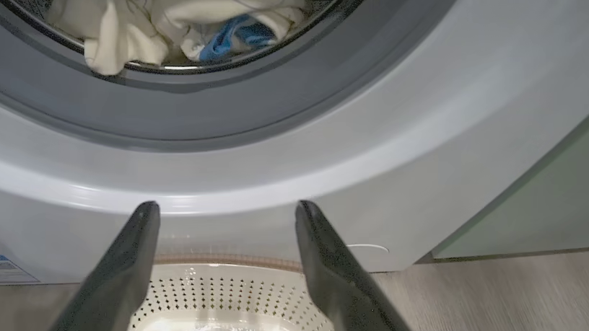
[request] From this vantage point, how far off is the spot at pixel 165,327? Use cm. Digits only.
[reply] 47.1
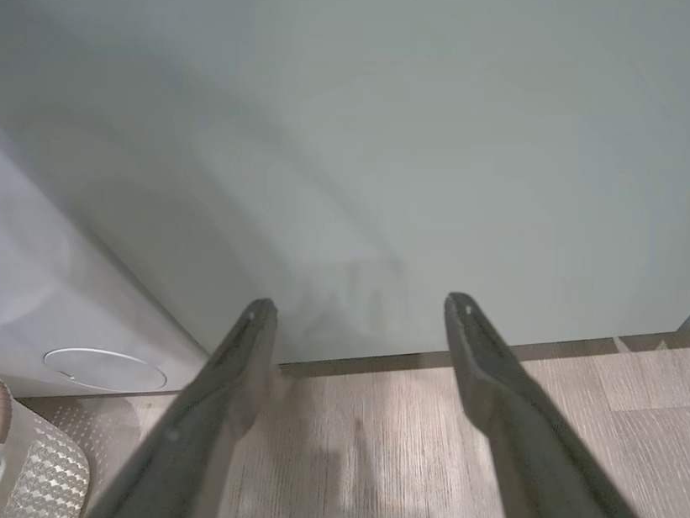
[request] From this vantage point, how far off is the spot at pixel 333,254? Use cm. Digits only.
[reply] 25.9
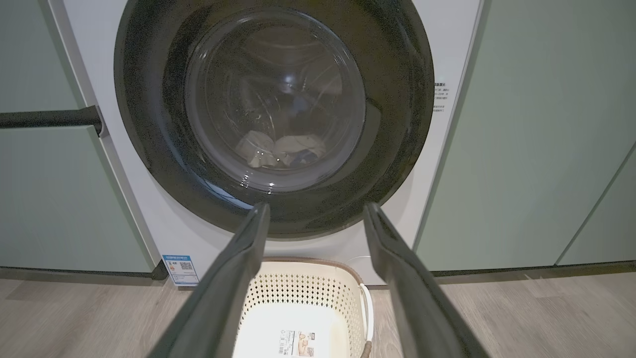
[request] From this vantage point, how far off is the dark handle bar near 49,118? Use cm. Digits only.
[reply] 40.1
